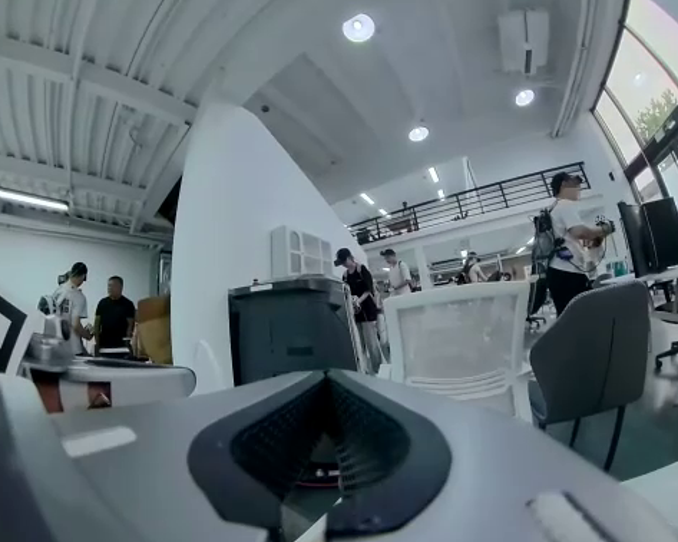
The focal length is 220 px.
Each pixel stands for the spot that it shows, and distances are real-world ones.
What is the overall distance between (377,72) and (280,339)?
4768 millimetres

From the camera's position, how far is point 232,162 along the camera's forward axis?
1105 mm

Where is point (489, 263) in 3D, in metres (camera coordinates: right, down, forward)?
(3.506, -0.168, 4.512)

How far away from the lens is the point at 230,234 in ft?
3.419

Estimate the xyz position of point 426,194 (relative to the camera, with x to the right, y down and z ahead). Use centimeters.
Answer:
(243.6, -210.6, 559.4)

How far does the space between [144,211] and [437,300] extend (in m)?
3.378

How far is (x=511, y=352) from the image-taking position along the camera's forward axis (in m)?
0.551

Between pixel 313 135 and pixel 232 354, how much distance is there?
5397 millimetres

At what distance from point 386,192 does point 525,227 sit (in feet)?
11.715

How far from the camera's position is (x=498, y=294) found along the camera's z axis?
527mm

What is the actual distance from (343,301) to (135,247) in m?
4.088

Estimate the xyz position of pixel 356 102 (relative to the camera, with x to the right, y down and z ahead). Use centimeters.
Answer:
(41.4, -360.0, 391.5)

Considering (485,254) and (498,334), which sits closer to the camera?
(498,334)

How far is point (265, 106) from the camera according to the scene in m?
3.831

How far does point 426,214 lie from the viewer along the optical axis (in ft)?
16.443

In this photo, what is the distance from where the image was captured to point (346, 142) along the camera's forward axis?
5.062 meters

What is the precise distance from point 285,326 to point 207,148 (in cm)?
104.2

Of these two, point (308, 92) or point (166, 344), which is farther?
point (308, 92)

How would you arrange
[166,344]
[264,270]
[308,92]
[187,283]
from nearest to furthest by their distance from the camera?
1. [187,283]
2. [166,344]
3. [264,270]
4. [308,92]

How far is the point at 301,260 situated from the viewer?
2462 mm

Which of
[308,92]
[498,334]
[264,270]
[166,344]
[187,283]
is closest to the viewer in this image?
[498,334]

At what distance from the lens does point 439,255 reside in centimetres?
510.3

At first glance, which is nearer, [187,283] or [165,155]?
[187,283]
